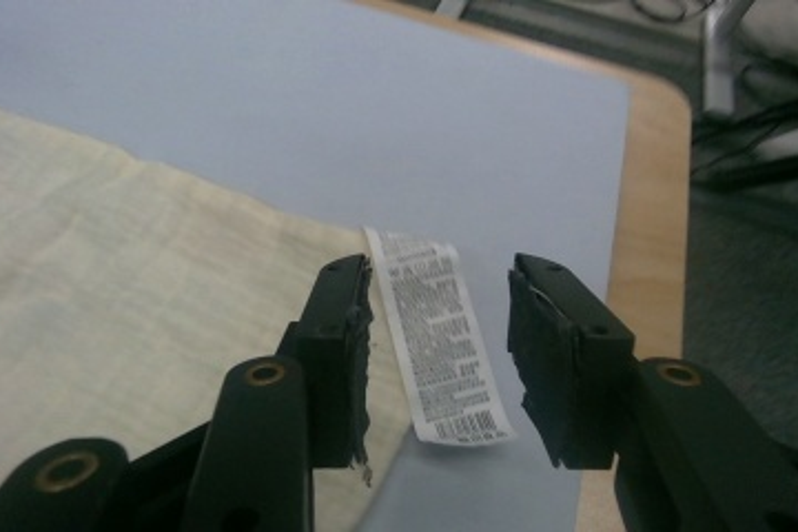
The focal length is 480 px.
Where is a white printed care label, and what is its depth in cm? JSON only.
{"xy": [440, 338], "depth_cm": 16.9}
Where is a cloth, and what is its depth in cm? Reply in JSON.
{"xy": [96, 300], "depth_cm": 17.1}
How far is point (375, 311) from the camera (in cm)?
17.3
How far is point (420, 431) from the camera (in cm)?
15.4
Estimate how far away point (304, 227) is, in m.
0.189
